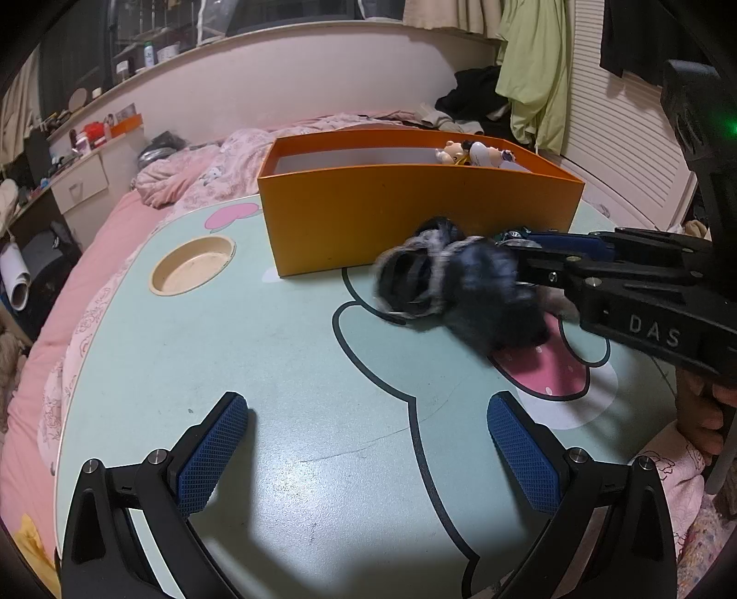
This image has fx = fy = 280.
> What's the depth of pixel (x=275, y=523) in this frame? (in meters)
~0.079m
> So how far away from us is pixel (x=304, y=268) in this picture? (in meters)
~0.174m
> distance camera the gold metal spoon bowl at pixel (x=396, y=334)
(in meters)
This photo doesn't show any gold metal spoon bowl.
